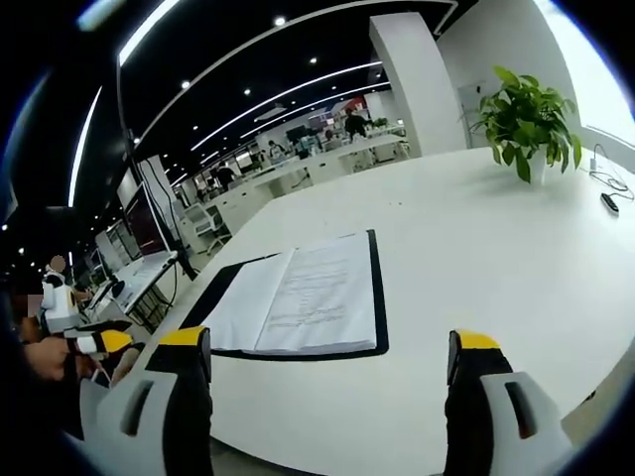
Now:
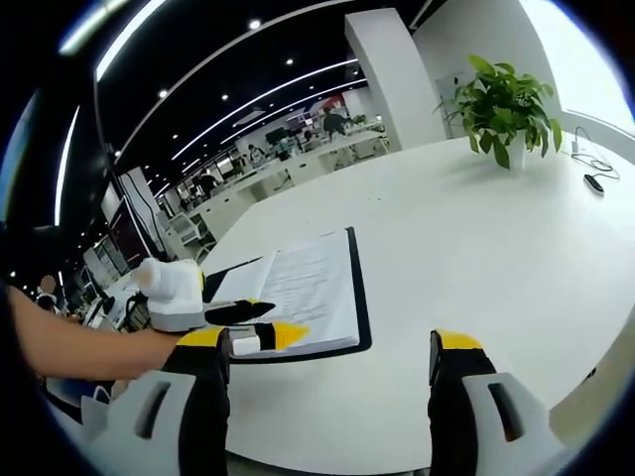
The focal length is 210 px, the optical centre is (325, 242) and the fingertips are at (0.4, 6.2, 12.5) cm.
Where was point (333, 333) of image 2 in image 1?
[350, 335]
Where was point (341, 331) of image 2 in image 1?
[359, 334]
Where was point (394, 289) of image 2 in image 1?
[413, 294]
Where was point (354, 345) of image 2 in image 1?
[371, 349]
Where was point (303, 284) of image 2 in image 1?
[320, 283]
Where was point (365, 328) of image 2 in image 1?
[383, 332]
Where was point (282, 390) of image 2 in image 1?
[293, 389]
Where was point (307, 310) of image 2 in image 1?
[324, 311]
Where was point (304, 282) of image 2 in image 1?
[322, 282]
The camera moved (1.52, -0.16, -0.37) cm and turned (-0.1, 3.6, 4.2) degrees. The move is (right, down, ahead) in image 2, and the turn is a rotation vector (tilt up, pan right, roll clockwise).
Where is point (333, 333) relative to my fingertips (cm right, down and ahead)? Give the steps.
Match in image 1: (350, 335)
Lens distortion: too large to triangulate
Depth by eye: about 25.5 cm
Right of the camera: about 1.0 cm
Down from the camera: about 11.8 cm
From the fingertips = (right, down, depth) - fingertips = (1.0, 11.8, 25.5) - (0.4, 6.2, 12.5) = (0.6, 5.6, 13.0) cm
Would the fingertips close on that exact spot? no
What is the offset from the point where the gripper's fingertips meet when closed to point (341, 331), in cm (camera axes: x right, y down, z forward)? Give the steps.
Match in image 1: (359, 334)
Lens distortion: too large to triangulate
Depth by eye: about 25.3 cm
Right of the camera: about 2.1 cm
Down from the camera: about 11.5 cm
From the fingertips = (right, down, depth) - fingertips = (2.1, 11.5, 25.3) - (0.4, 6.2, 12.5) = (1.7, 5.3, 12.8) cm
Would the fingertips close on that exact spot? no
